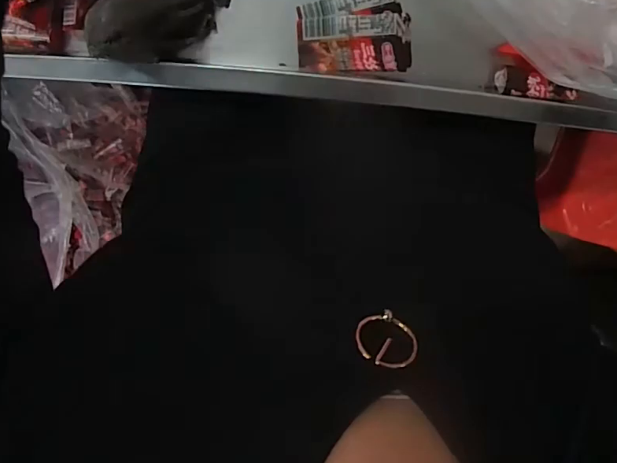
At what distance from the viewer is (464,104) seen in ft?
1.282

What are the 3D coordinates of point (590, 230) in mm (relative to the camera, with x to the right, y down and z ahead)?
(390, 10, 597)

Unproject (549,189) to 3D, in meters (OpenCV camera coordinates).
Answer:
(0.357, -0.057, 0.656)

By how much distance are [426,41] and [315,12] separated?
96mm

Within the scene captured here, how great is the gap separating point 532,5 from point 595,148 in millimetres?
361

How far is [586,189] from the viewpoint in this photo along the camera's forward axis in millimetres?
583

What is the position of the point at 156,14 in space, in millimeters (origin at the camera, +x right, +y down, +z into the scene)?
(-122, -152, 325)

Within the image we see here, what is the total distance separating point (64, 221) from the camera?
2.882ft

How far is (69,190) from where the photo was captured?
847 mm

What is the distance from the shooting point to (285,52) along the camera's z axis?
374 mm

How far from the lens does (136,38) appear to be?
0.336 m

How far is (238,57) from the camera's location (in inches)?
14.80

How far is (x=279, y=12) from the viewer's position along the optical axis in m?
0.364

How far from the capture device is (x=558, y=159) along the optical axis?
62.7 centimetres
